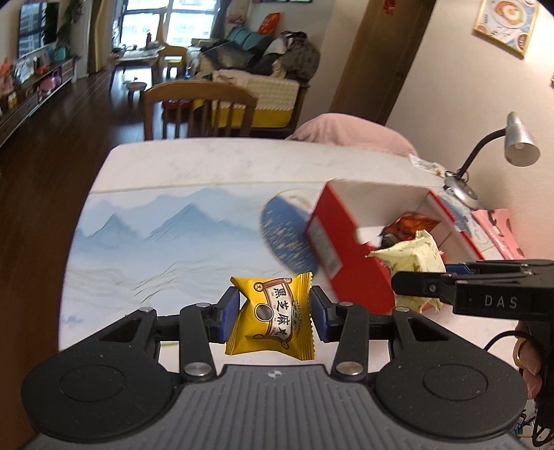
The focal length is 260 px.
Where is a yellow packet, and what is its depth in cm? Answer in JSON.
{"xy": [274, 321], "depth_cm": 13.8}
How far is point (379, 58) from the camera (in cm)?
195.7
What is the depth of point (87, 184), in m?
1.40
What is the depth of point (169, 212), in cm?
40.8
